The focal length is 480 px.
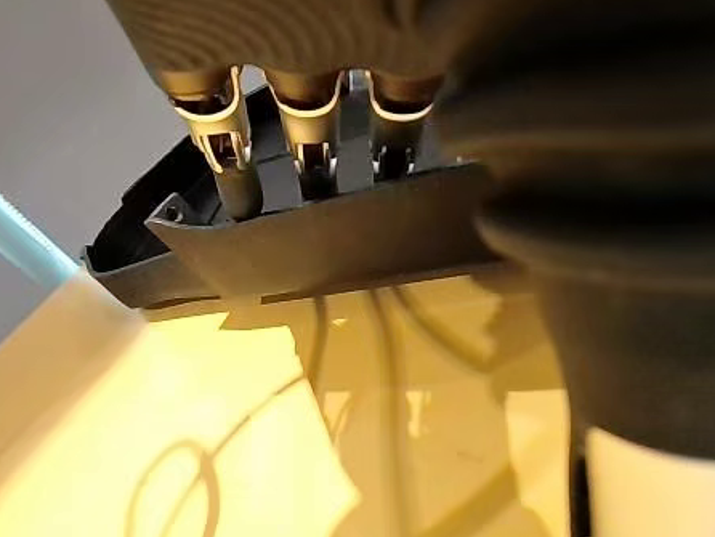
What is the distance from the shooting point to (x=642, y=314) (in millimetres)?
55

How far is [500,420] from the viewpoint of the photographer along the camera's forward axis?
10.8cm

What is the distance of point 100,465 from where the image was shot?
17.3 centimetres

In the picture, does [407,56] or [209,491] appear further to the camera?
[209,491]

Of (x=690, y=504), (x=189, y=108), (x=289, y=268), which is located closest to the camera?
(x=690, y=504)

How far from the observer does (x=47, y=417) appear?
0.225m

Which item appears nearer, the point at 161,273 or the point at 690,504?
the point at 690,504

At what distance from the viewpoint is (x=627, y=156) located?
0.052 m

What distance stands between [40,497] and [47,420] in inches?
2.13

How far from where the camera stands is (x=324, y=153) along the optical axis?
14.1cm

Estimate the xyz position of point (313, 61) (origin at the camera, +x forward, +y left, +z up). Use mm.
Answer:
(81, 7, 33)

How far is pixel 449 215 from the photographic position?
0.412ft

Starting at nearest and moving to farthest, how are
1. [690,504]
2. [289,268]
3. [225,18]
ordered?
[690,504], [225,18], [289,268]

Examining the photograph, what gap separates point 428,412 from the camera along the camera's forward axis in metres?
0.119

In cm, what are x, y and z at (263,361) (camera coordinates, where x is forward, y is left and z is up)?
(17.1, 3.4, -3.3)

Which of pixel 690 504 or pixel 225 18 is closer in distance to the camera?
pixel 690 504

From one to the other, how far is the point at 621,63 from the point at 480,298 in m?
0.098

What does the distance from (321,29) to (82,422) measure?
7.95 inches

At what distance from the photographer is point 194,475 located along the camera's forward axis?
5.68 inches

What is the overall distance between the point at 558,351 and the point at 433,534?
0.178 feet

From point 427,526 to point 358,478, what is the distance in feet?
0.073

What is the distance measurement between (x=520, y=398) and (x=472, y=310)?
0.035m

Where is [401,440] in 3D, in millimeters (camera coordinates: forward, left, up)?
(116, -11, -42)
